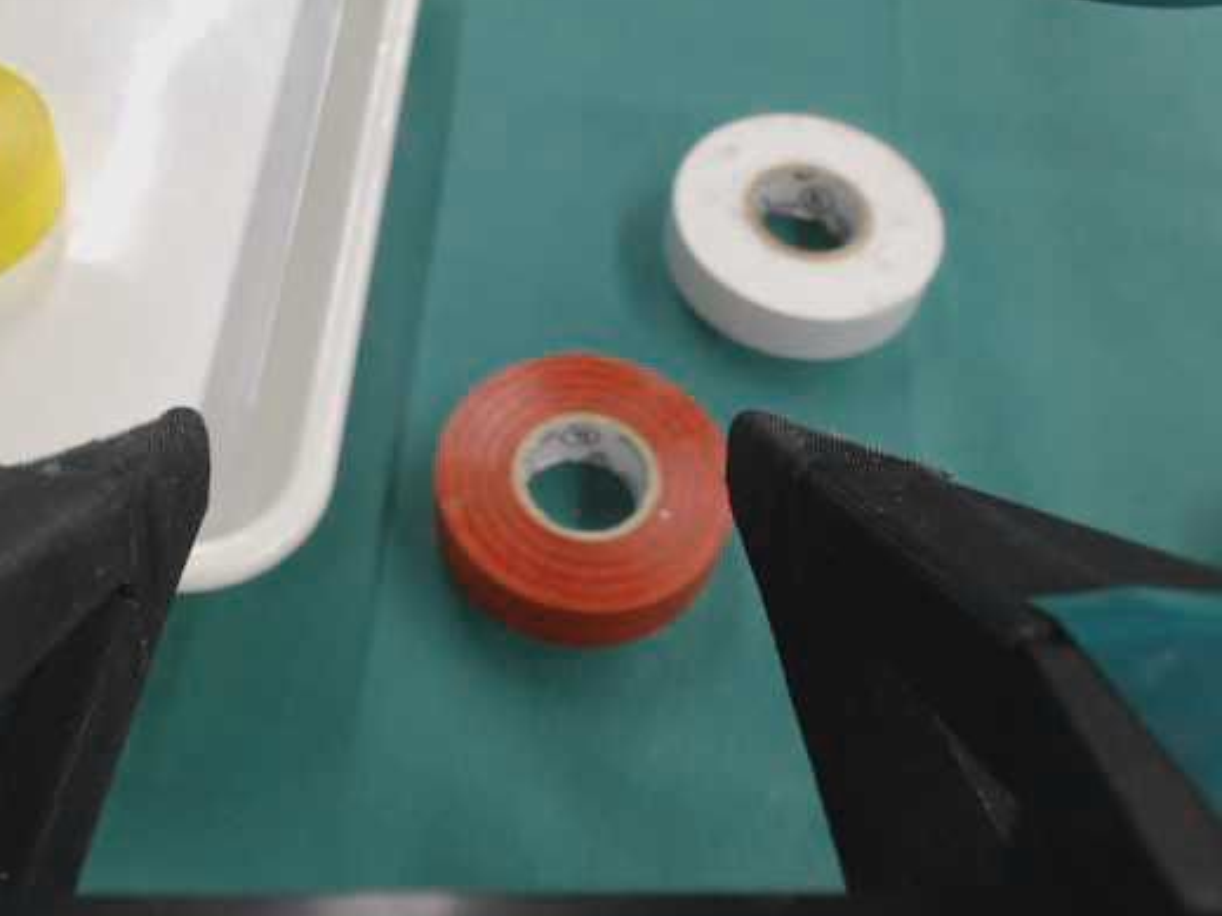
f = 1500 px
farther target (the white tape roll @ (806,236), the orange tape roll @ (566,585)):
The white tape roll
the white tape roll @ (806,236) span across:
2.9 in
